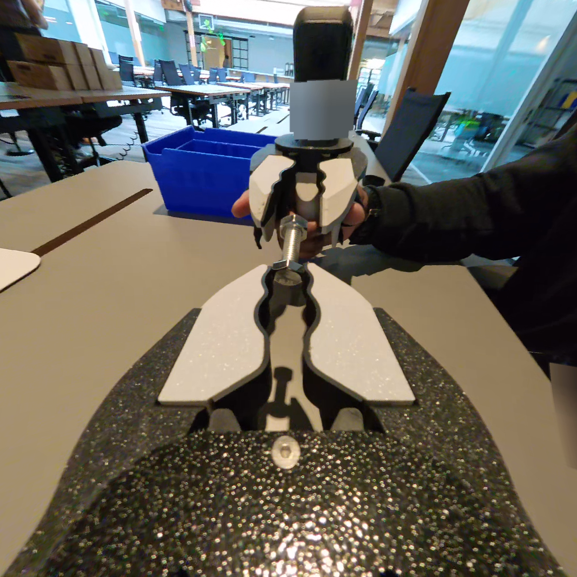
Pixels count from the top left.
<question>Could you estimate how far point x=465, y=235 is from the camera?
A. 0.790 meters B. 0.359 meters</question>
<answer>B</answer>
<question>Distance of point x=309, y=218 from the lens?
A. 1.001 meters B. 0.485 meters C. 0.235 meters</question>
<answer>C</answer>
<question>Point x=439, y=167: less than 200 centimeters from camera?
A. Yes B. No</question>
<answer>B</answer>
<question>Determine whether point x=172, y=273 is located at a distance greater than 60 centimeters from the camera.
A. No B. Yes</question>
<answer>A</answer>
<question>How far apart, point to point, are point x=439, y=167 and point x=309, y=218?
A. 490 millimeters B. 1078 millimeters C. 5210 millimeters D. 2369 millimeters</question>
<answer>C</answer>
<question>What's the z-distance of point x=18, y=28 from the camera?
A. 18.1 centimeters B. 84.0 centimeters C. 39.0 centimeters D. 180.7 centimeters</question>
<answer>D</answer>
